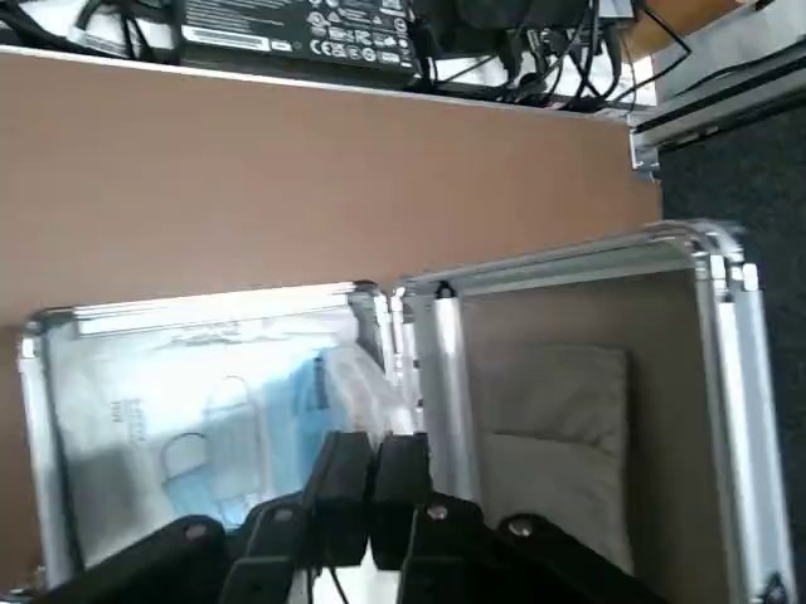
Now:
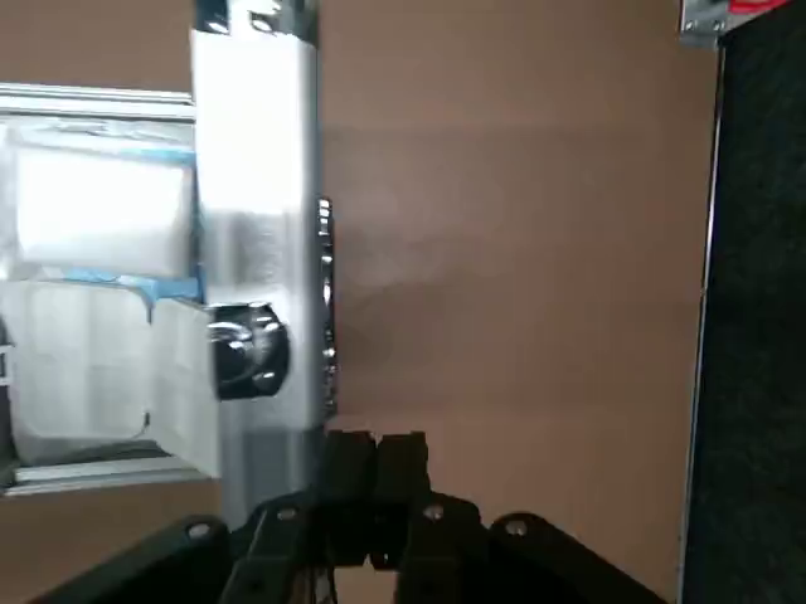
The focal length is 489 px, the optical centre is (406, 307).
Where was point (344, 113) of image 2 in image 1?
[402, 263]
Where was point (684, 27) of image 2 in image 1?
[635, 165]
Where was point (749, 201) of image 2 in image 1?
hidden
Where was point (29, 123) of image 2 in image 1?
[143, 341]
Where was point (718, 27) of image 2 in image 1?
[654, 164]
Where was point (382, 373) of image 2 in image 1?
hidden
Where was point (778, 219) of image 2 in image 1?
hidden
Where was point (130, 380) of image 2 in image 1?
out of view
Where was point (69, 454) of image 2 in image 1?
out of view
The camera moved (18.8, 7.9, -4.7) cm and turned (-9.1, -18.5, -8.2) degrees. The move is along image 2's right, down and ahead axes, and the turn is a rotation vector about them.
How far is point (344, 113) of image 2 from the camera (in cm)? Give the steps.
Match in image 1: (402, 263)
Lens distortion: small
With the camera's turn undone = (402, 263) rotated by (9.1, 18.5, 8.2) degrees = (580, 190)
Shift in x = 580 - 344 = 236 px
Pixels from centre = 580 - 406 = 174 px
Depth = (focal length * move right - pixels from centre * move ahead) / shift = (489 * 18.8 - 174 * (-4.7)) / 236 = (9193.2 - (-817.8)) / 236 = 10011 / 236 = 42.4 cm
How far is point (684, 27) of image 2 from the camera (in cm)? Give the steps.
Match in image 1: (635, 165)
Lens distortion: small
With the camera's turn undone = (635, 165) rotated by (9.1, 18.5, 8.2) degrees = (932, 84)
Shift in x = 932 - 684 = 248 px
Pixels from centre = 932 - 406 = 526 px
Depth = (focal length * move right - pixels from centre * move ahead) / shift = (489 * 18.8 - 526 * (-4.7)) / 248 = (9193.2 - (-2472.2)) / 248 = 11665.4 / 248 = 47.0 cm
